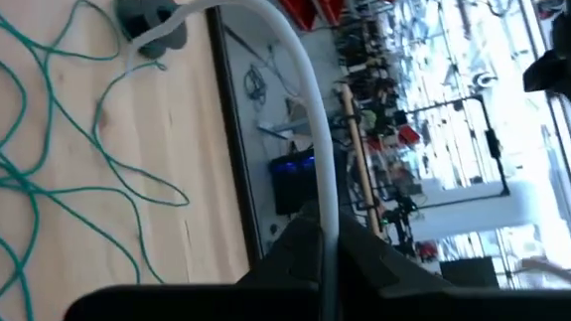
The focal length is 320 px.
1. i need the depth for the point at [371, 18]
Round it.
About 144 inches.
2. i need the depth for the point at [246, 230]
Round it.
About 19 inches.
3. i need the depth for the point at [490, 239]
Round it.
About 122 inches.
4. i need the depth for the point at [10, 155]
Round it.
About 8 inches.
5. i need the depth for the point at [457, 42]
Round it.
About 132 inches.
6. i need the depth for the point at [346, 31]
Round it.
About 147 inches.
